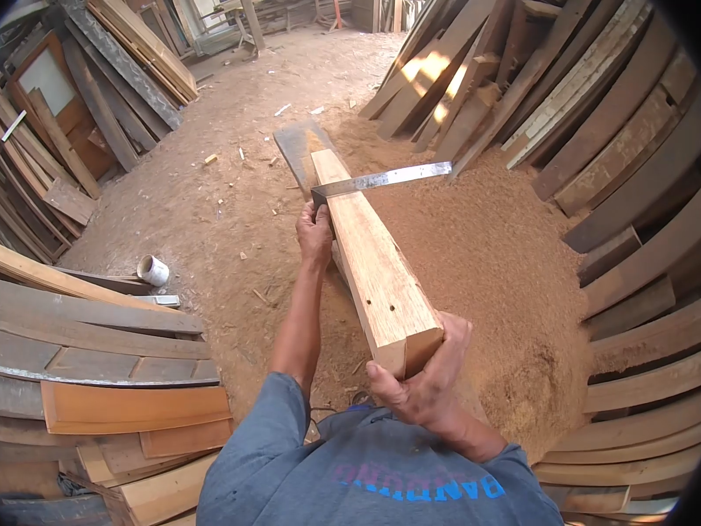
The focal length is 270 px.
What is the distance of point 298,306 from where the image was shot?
18.34 inches

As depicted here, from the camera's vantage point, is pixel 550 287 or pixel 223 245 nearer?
pixel 550 287

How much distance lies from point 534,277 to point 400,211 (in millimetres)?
848

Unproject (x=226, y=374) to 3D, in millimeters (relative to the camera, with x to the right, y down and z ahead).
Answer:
(-691, 634, 1317)

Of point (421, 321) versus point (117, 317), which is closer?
point (421, 321)

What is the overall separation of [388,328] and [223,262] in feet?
5.436

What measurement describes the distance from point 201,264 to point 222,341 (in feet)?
1.822

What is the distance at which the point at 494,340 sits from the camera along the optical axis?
3.042ft

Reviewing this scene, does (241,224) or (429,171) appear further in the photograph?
(241,224)

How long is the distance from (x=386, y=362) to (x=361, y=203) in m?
0.300

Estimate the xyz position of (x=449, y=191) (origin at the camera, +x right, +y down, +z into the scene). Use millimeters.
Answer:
(494, -354, 1252)

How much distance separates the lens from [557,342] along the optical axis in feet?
2.530

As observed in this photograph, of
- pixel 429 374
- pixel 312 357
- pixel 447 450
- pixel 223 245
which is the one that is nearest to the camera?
pixel 429 374

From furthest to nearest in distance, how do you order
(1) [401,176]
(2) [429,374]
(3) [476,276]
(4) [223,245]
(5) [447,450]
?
1. (4) [223,245]
2. (3) [476,276]
3. (1) [401,176]
4. (5) [447,450]
5. (2) [429,374]

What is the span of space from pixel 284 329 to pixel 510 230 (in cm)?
100.3

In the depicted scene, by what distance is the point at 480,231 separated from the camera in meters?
1.106

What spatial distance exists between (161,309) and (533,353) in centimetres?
179.1

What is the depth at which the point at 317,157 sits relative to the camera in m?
0.791

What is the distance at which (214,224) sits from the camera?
1.725 meters

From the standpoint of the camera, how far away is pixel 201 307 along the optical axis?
1489 millimetres

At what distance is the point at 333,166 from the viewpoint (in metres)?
0.690

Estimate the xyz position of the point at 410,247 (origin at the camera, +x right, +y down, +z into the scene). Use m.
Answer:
(0.305, -0.079, 1.360)

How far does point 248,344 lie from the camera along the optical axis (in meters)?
1.401
